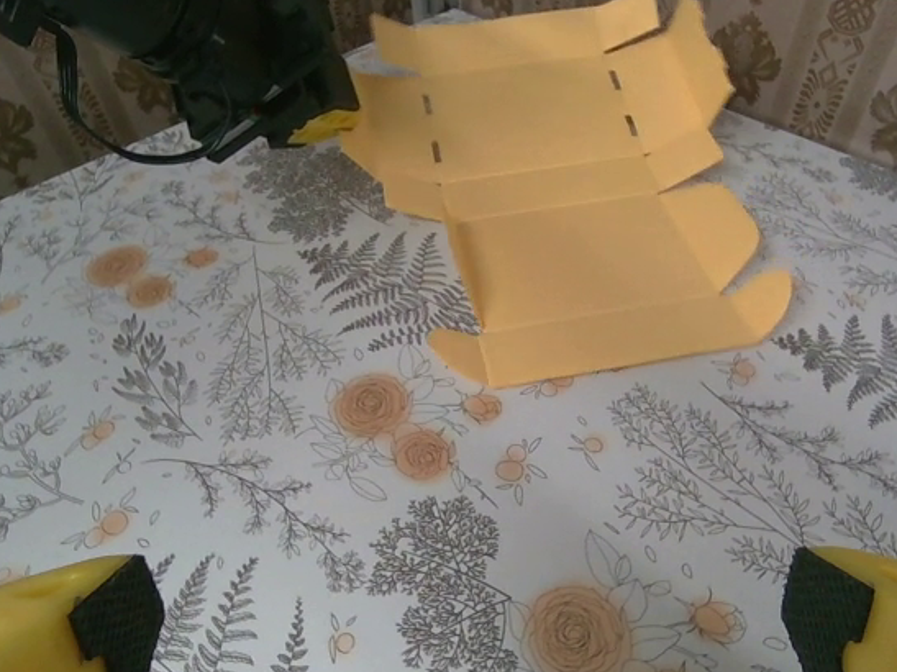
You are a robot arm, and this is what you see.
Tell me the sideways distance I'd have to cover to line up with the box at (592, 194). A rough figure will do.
right by 88 millimeters
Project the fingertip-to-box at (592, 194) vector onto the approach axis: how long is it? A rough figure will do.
approximately 366 millimeters
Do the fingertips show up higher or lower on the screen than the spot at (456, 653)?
higher
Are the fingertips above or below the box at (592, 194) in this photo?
below
